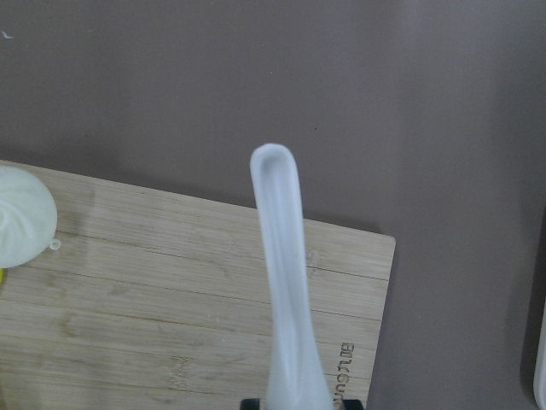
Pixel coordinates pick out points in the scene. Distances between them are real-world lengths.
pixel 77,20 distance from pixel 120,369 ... 9.3 inches
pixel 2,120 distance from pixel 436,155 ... 12.5 inches
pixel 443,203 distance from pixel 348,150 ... 3.6 inches
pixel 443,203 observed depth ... 12.9 inches
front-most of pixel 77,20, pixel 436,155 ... Pixel 77,20
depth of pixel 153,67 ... 11.0 inches
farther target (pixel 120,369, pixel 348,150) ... Pixel 348,150
